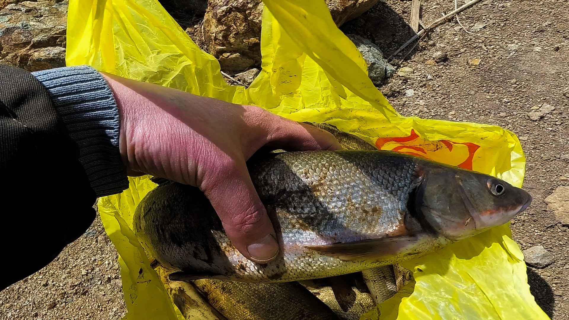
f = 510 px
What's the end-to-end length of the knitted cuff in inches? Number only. 3.5
